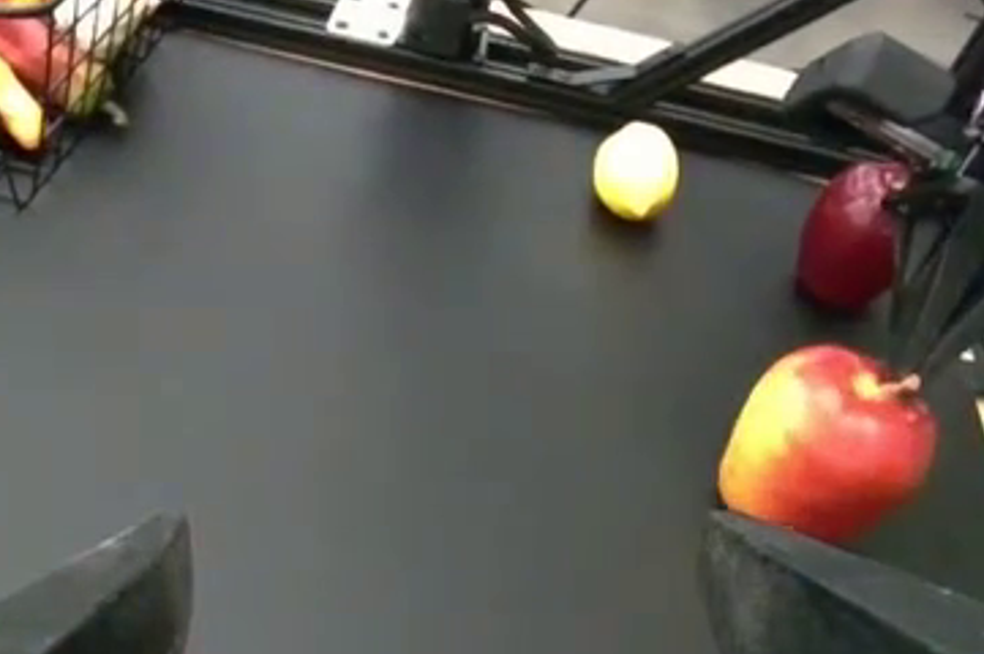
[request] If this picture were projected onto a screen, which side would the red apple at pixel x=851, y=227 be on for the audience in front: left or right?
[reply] right
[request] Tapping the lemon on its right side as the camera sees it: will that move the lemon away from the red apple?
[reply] yes
